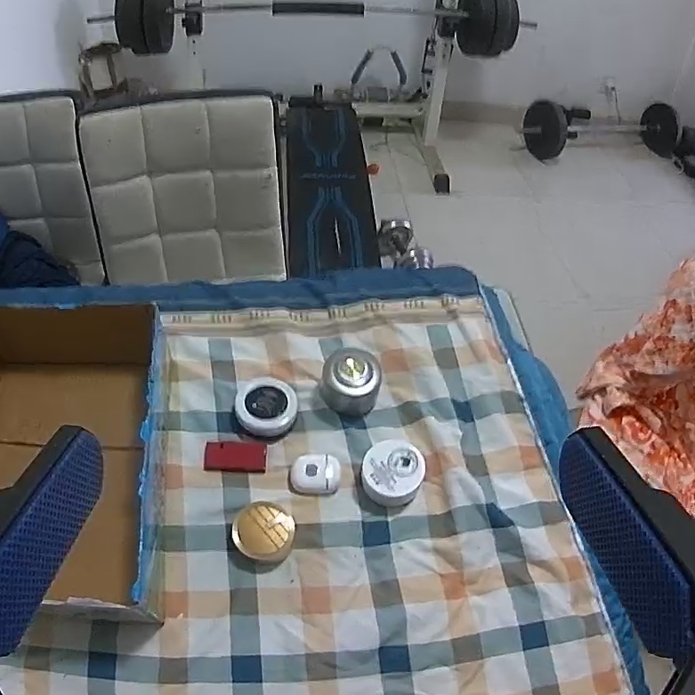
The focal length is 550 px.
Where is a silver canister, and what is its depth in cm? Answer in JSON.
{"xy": [351, 381], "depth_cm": 63.3}
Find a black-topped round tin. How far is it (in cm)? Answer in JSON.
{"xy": [266, 409], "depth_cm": 62.3}
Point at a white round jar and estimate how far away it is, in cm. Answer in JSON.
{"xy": [393, 472], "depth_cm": 56.2}
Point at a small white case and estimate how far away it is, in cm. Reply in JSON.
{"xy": [315, 474], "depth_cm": 57.5}
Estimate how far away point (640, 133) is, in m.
2.68
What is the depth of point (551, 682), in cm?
40.6
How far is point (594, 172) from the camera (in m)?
2.41
